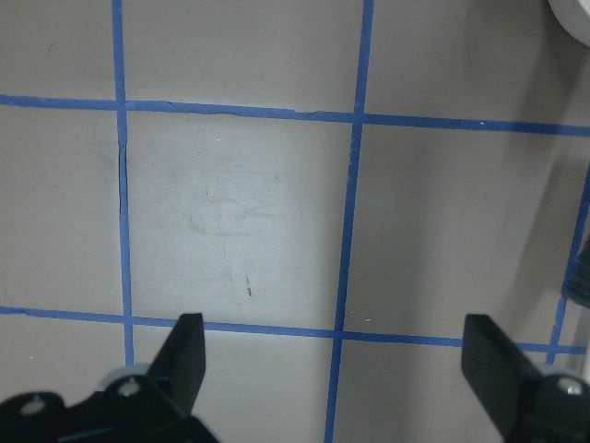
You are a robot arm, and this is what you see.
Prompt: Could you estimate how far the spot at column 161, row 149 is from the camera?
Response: 44.4 centimetres

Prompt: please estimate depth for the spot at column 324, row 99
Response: 42.7 centimetres

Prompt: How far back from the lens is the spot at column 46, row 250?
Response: 47.3 centimetres

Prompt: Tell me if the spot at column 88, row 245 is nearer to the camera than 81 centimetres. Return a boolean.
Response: True

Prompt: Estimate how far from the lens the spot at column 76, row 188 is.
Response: 45.6 centimetres

